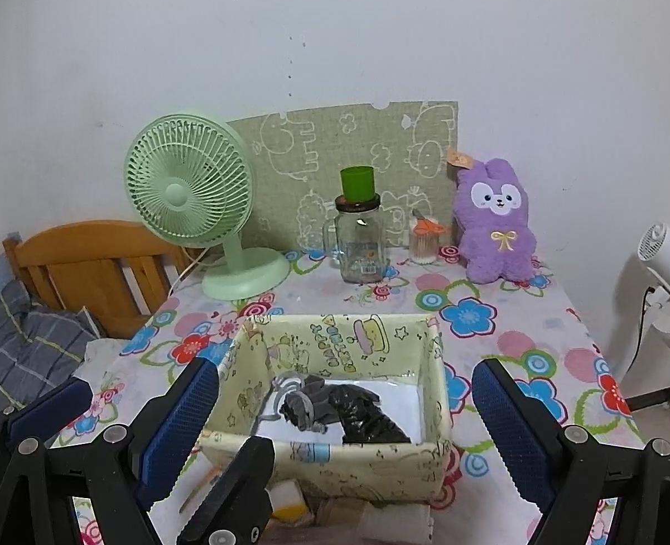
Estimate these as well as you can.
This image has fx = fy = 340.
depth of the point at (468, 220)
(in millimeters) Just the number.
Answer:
537
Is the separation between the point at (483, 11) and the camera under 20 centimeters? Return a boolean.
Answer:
False
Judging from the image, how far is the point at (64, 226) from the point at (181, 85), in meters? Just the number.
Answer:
0.571
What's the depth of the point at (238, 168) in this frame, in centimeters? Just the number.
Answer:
44.7
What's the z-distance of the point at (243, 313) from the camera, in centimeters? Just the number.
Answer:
54.3
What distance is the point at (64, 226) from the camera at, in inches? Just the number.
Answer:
30.4
